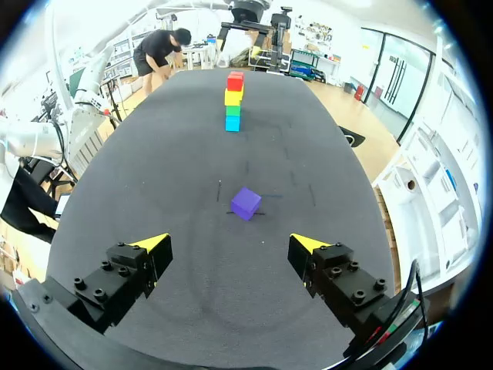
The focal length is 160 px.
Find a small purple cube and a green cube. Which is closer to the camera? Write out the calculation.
Small purple cube: at (245, 202), depth ≈ 21.3 cm
Green cube: at (232, 109), depth ≈ 32.7 cm
Depths: 21.3 < 32.7
Closer: small purple cube
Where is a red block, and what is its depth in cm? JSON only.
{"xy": [235, 80], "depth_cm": 28.8}
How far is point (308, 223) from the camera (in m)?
0.23
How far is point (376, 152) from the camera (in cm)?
164.4
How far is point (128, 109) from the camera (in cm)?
205.4
